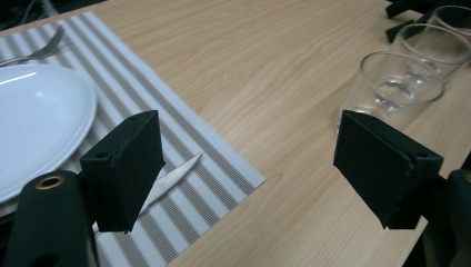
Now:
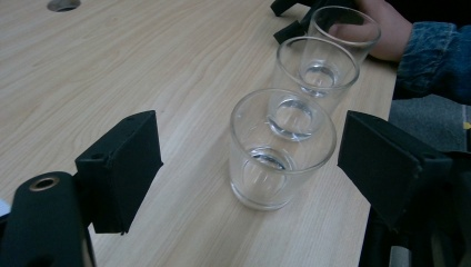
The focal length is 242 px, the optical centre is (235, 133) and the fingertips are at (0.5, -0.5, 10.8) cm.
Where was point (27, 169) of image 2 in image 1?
[189, 88]
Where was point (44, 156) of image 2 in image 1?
[202, 80]
